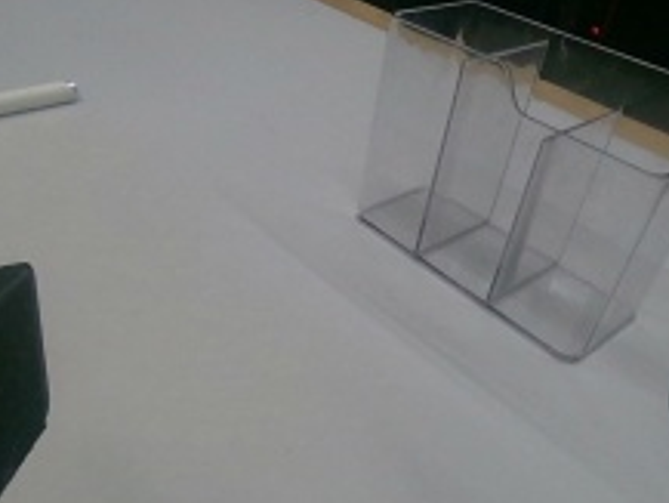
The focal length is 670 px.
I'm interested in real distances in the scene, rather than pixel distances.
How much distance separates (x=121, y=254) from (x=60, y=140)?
0.109 meters

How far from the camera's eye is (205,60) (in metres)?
0.481

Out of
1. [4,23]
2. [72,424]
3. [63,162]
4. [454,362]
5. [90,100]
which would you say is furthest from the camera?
[4,23]

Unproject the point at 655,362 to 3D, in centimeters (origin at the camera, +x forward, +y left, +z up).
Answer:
(28.7, -13.2, -4.6)

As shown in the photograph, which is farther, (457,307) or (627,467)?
(457,307)

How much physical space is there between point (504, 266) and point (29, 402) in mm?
229

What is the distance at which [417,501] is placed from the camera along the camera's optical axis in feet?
0.697

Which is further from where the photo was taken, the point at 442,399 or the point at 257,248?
the point at 257,248

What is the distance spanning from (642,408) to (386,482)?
112 mm

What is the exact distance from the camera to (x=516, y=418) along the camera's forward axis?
0.249 m

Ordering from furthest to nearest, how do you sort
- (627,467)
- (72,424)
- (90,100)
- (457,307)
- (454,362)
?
(90,100) > (457,307) > (454,362) > (627,467) > (72,424)

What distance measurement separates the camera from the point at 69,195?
316 millimetres

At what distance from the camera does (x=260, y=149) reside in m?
0.383

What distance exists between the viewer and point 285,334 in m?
0.263

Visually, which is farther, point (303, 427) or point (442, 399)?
point (442, 399)

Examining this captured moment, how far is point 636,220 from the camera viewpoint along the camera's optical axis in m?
0.235

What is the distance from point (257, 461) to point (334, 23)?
48.0cm

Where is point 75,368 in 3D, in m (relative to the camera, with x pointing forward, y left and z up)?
(0.231, 0.092, -0.041)

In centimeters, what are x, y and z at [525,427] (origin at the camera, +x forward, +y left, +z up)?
(24.6, -6.8, -6.3)

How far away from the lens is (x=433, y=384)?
255mm

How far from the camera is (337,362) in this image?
0.841 ft

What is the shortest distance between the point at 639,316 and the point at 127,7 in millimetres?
461

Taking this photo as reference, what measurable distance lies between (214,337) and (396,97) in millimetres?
130
